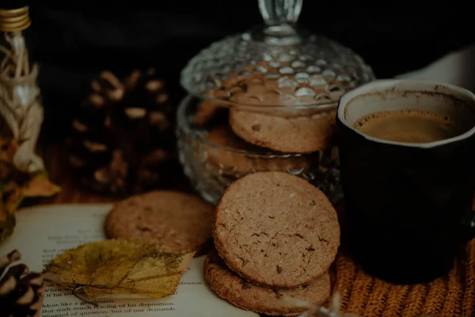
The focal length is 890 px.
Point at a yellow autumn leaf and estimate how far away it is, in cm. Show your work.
Location: (119, 269)
Endpoints: (45, 268), (186, 269)
Apparent size = √((186 - 45)² + (269 - 268)²) = 141 px
Physical size ≈ 7.4 cm
Depth = focal length × physical size / apparent size = 890 × 7.4 / 141 = 46.7 cm
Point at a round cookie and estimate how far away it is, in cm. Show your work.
Location: (276, 229)
Endpoints: (218, 207), (335, 253)
Apparent size = √((335 - 218)² + (253 - 207)²) = 126 px
Physical size ≈ 6.6 cm
Depth = focal length × physical size / apparent size = 890 × 6.6 / 126 = 46.6 cm
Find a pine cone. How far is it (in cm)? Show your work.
Location: (124, 134)
Endpoints: (110, 192), (140, 72)
Apparent size = √((140 - 110)² + (192 - 72)²) = 124 px
Physical size ≈ 7.9 cm
Depth = focal length × physical size / apparent size = 890 × 7.9 / 124 = 56.7 cm
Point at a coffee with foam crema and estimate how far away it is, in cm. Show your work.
Location: (408, 126)
Endpoints: (354, 124), (468, 128)
Apparent size = √((468 - 354)² + (128 - 124)²) = 114 px
Physical size ≈ 6.1 cm
Depth = focal length × physical size / apparent size = 890 × 6.1 / 114 = 47.6 cm
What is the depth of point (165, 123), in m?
0.568
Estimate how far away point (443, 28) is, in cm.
59.9
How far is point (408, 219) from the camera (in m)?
0.448
